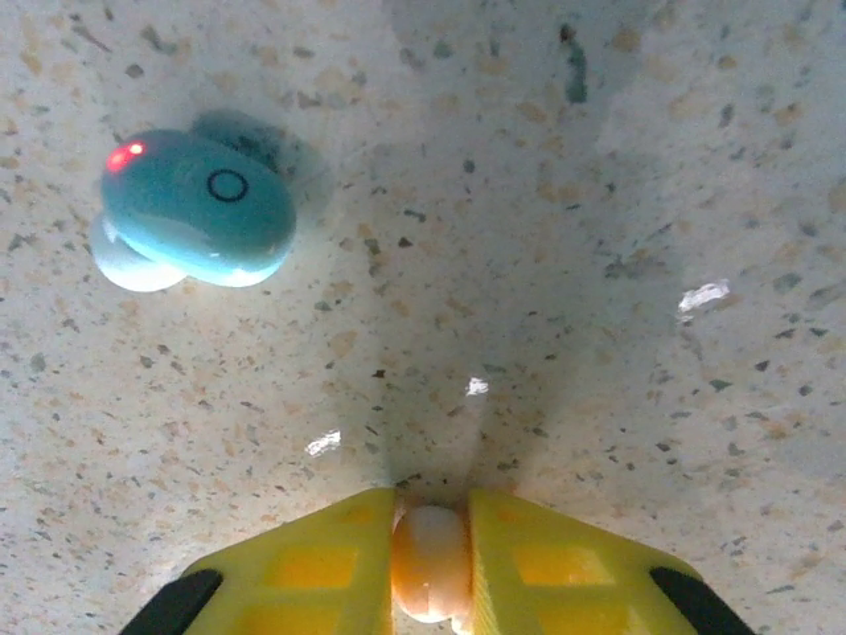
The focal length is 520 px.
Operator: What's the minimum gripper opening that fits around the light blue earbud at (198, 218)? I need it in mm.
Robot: 20 millimetres
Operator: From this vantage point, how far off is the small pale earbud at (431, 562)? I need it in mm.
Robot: 82 millimetres
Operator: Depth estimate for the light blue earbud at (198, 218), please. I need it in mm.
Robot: 55 millimetres
